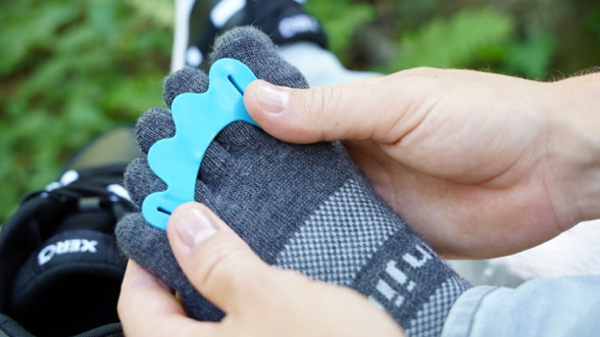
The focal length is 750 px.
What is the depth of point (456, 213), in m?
0.42
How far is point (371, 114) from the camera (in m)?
0.39
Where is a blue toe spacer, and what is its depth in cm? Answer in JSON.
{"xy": [195, 136], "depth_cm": 38.5}
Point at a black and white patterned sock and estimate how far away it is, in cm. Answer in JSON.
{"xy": [293, 210], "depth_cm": 37.0}
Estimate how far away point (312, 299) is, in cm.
29.4
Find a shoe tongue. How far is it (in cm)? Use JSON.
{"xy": [65, 266], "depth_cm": 41.8}
